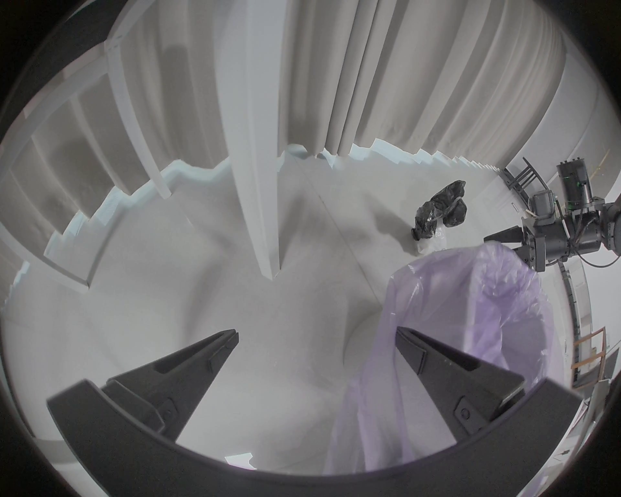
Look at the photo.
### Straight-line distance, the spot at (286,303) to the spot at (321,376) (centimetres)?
14.1 centimetres

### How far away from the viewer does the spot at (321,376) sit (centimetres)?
24.1 centimetres

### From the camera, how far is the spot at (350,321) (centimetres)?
29.4 centimetres

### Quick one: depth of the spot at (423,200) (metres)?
0.517 metres

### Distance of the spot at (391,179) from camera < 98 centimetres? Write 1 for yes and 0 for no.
1

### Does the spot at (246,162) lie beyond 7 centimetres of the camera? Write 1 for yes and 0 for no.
1

